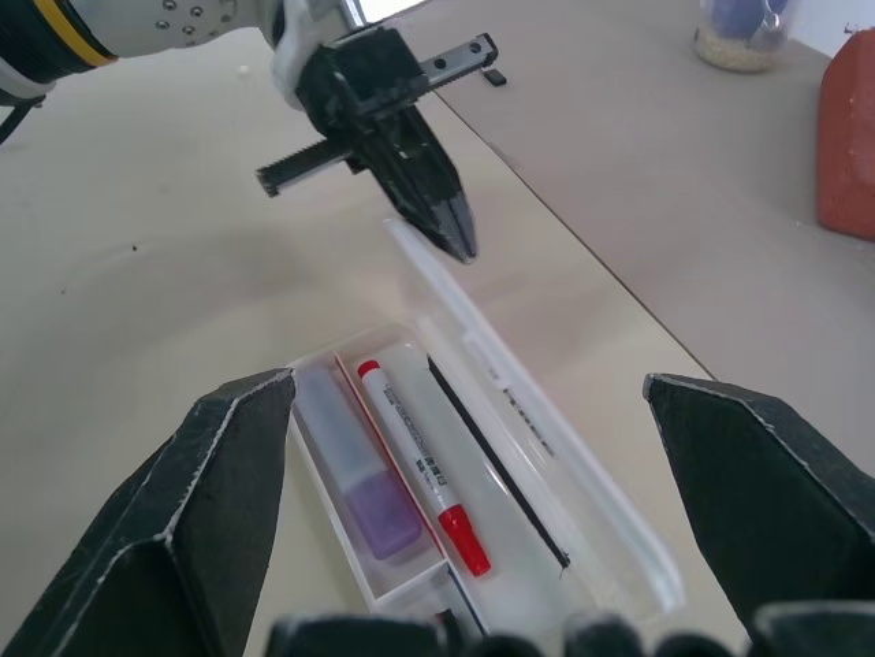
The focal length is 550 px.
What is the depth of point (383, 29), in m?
0.234
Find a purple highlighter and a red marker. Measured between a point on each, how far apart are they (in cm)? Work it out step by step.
Purple highlighter: at (380, 507), depth ≈ 25.4 cm
Red marker: at (397, 418), depth ≈ 28.9 cm
Offset in the image plane ≈ 3.6 cm
Depth offset = 28.9 - 25.4 = 3.5 cm
Distance = √(offset in the image plane² + depth offset²) = √(3.6² + 3.5²) = 5.0 cm
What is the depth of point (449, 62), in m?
0.244
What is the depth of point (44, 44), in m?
0.253
